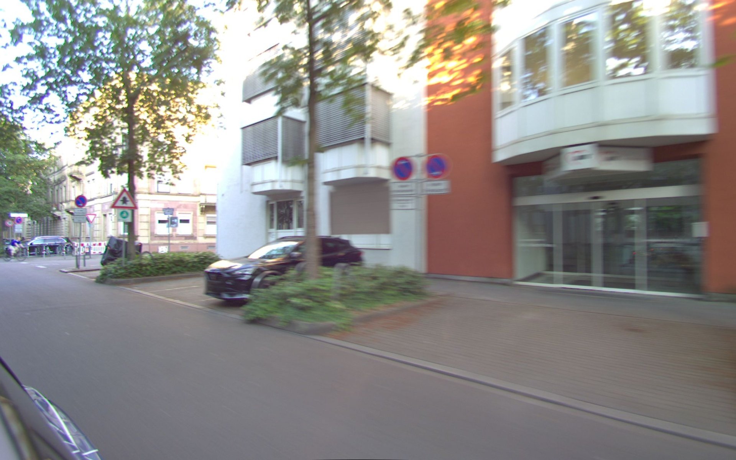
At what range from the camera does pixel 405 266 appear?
1271 cm

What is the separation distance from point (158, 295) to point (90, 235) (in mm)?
34691

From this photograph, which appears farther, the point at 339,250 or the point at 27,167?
the point at 27,167

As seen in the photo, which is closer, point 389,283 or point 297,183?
point 389,283

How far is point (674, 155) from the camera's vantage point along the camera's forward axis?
8510mm

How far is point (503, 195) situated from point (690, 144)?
4.12 m

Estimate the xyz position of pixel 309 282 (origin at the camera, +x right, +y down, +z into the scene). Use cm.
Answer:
(-97, 96, 708)

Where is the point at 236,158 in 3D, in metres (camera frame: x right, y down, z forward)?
(-6.53, -3.53, 19.89)

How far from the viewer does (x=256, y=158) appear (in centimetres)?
1636

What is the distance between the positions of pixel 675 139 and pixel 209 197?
1291 inches

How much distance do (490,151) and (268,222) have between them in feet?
35.7

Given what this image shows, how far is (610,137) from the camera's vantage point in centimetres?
797

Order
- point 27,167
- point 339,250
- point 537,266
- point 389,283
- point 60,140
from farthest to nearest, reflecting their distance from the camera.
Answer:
point 27,167 → point 60,140 → point 537,266 → point 339,250 → point 389,283

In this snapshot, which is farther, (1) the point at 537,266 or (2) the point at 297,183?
(2) the point at 297,183

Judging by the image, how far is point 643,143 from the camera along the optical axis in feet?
27.5

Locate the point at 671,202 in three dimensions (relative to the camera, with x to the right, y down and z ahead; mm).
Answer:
(8792, -710, 10889)

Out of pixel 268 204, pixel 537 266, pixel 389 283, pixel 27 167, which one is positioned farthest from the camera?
pixel 27 167

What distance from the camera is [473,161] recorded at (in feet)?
37.6

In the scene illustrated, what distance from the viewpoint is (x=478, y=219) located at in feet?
37.2

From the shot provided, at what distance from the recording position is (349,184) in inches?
559

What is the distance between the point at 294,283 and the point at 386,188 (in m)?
6.73

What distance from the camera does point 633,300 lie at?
8.18m

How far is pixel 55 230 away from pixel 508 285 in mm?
57125
